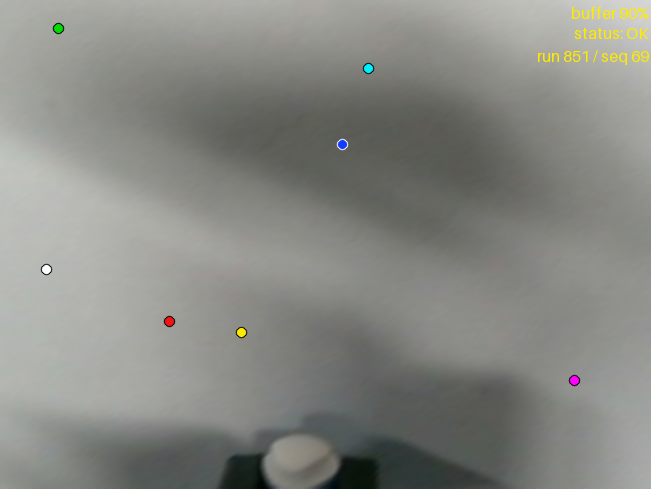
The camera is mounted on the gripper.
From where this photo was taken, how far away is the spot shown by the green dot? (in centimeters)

approx. 15.4 cm

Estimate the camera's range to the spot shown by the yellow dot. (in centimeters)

approx. 16.9 cm

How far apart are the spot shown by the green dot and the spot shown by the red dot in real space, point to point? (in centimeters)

approx. 6.5 cm

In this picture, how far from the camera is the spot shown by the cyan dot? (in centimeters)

approx. 15.2 cm

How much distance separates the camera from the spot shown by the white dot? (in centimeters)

approx. 16.9 cm

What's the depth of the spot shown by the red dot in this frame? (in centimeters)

approx. 17.0 cm

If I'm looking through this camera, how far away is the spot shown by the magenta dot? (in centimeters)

approx. 16.7 cm

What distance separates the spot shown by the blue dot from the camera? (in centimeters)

approx. 15.6 cm

